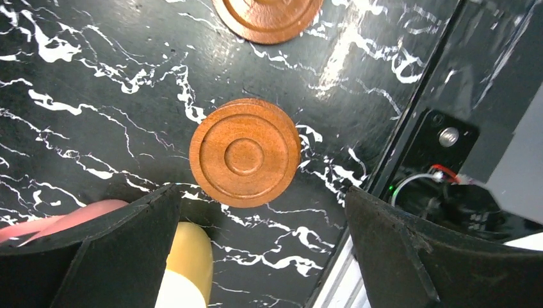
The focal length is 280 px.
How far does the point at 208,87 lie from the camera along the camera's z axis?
0.284 m

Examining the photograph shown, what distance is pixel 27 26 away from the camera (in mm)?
262

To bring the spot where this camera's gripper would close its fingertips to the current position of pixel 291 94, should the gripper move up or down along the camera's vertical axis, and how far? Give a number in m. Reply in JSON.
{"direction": "up", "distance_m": 0.082}

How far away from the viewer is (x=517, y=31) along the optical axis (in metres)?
0.284

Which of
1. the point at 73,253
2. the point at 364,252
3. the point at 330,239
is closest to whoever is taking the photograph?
the point at 73,253

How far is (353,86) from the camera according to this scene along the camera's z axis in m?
0.291

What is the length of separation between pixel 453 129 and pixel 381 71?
109 mm

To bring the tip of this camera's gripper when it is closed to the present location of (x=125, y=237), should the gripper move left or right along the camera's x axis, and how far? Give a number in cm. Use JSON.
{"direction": "left", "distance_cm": 4.4}

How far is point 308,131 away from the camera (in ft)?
0.987

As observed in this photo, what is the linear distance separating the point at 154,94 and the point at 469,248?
0.286 meters

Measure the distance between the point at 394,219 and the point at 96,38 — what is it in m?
0.304

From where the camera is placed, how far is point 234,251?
334 mm

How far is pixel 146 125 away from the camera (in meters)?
0.291

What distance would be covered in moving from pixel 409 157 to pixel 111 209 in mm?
323

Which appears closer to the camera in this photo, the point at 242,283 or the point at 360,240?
the point at 360,240

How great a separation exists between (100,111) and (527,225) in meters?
0.377

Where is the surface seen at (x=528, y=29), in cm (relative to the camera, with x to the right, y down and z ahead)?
(27.1, -13.1, 28.4)

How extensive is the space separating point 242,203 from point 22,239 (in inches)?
8.11

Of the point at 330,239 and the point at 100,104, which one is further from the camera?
the point at 330,239

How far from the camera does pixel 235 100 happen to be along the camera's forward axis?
275mm

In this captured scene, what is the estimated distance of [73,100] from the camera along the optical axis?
0.923ft

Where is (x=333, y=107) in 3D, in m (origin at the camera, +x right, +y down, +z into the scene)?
(0.072, -0.052, 0.295)

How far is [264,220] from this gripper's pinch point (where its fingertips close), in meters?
0.185

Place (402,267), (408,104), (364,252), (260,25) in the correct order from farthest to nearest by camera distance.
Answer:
(408,104), (260,25), (364,252), (402,267)

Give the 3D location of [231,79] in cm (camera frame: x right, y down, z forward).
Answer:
(-3.6, -7.9, 28.3)

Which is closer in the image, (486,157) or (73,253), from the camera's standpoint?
(73,253)

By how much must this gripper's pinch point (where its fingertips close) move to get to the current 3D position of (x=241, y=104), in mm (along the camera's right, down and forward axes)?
(-22, -68, 117)
